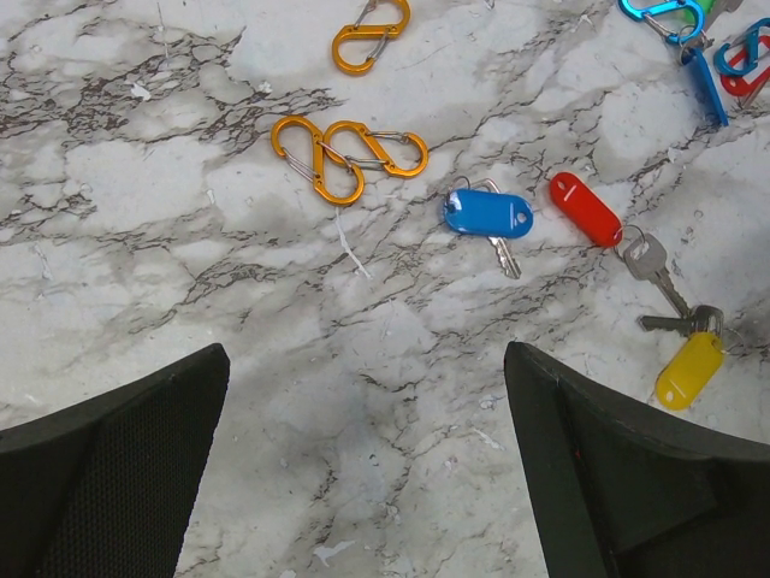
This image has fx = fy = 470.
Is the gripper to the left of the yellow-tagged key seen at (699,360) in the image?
yes

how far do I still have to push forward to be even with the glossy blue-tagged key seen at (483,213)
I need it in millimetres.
98 millimetres

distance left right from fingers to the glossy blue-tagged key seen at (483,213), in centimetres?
right: 5.4 centimetres

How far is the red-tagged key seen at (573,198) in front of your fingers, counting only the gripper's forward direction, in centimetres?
11.3 centimetres

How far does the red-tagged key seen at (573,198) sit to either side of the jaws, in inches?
right: 4.1 inches

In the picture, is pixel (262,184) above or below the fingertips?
above

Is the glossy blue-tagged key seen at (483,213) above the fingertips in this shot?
yes

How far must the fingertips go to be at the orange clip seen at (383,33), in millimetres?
172 millimetres

